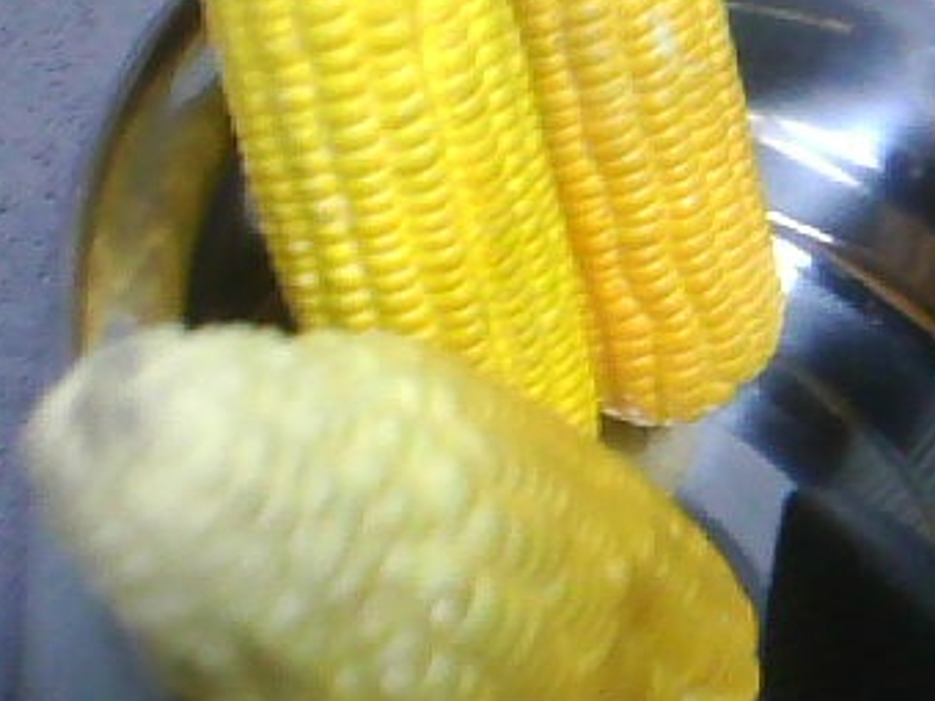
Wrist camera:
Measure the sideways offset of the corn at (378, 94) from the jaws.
Right by 1 centimetre.
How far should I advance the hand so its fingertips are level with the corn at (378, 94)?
10 centimetres.
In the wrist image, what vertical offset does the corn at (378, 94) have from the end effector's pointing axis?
Up by 2 centimetres.
